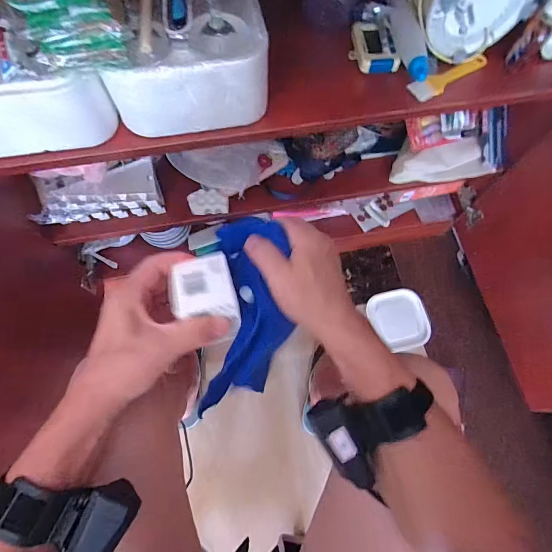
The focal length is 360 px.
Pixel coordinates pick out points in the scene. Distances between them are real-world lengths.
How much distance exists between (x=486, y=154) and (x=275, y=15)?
469 millimetres

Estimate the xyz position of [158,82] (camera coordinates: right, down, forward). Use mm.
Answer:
(-126, -208, 388)

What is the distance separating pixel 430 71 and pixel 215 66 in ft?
1.064

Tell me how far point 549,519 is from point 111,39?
1168mm

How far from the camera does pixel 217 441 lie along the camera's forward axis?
2.592 ft

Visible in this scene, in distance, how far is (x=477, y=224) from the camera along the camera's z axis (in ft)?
2.667

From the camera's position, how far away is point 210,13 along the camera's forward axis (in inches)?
15.16

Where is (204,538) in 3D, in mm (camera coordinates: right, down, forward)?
(-143, 524, 722)

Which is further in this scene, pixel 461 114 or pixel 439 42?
pixel 461 114

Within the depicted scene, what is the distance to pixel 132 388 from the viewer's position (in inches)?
11.02

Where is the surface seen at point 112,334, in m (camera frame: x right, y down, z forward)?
(-0.131, 0.047, 0.288)

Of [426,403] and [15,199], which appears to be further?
[15,199]

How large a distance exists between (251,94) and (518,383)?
2.667ft

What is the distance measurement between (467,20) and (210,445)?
865 mm

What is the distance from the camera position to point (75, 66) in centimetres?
36.9

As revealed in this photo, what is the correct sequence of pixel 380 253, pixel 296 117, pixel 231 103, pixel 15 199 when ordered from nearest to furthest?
pixel 231 103 → pixel 296 117 → pixel 15 199 → pixel 380 253

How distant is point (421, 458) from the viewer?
28.3 centimetres

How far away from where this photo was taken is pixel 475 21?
47.7 centimetres

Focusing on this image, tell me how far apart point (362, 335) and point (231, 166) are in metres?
0.388

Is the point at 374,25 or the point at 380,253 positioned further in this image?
the point at 380,253

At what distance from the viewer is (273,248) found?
1.100ft

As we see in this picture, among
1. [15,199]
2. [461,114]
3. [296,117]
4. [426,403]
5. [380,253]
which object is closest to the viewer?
[426,403]

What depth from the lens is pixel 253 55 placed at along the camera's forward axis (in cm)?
40.0
